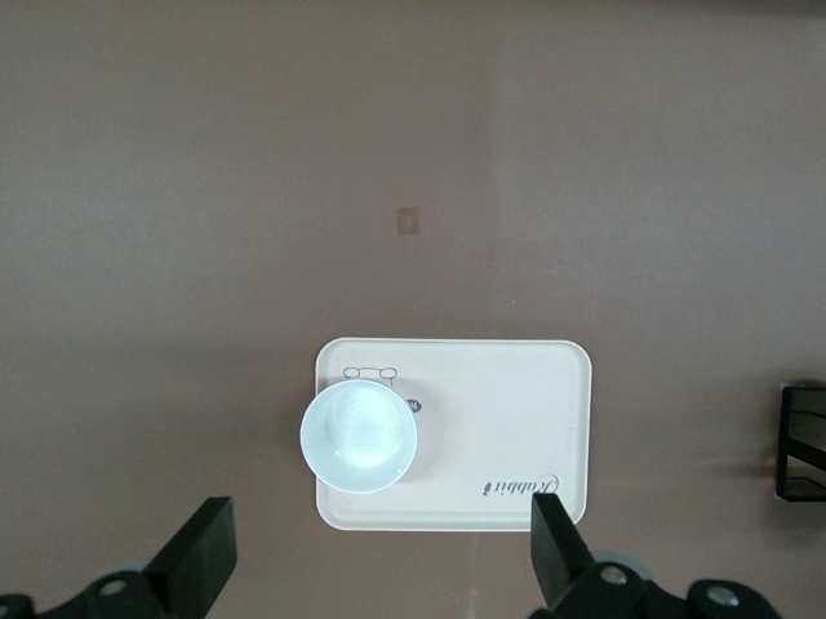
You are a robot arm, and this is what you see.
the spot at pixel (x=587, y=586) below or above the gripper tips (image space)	below
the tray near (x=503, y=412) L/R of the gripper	right
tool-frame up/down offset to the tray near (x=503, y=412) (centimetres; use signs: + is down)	8.2
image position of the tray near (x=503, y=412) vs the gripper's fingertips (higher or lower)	higher
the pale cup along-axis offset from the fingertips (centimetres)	37.9
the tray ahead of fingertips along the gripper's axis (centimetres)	39.5
